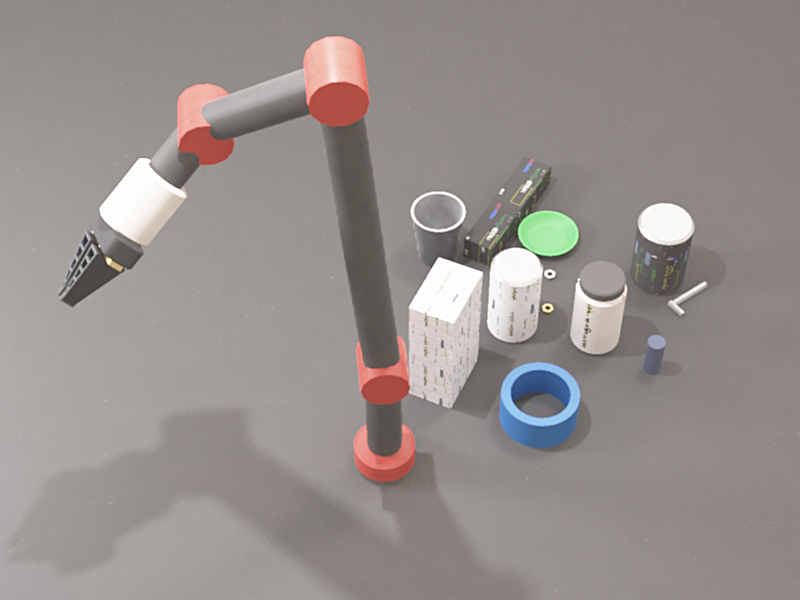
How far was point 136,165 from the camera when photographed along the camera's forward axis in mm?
1663

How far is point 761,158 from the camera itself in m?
2.330

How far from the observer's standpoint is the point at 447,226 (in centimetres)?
220.1

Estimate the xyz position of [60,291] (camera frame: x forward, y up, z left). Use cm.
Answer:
(170.1, 0.9, 36.3)

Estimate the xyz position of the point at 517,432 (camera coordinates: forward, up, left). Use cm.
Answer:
(199.5, -16.6, -14.7)

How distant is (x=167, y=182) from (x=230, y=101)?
4.76 inches

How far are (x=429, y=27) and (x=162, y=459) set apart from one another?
89.1cm

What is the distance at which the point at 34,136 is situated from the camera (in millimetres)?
2365

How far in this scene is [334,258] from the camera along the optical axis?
2.208 m

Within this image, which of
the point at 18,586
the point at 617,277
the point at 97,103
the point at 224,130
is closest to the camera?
the point at 224,130

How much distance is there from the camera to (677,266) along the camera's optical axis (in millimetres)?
2120

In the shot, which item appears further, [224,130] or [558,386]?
[558,386]

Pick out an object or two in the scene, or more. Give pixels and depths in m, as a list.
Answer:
- can (514, 295): 2.032 m

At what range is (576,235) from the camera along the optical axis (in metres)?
2.213

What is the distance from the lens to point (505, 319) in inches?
81.61

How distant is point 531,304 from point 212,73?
0.703 meters

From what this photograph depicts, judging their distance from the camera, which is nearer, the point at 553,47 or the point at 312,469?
the point at 312,469

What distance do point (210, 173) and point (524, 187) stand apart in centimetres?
45.8
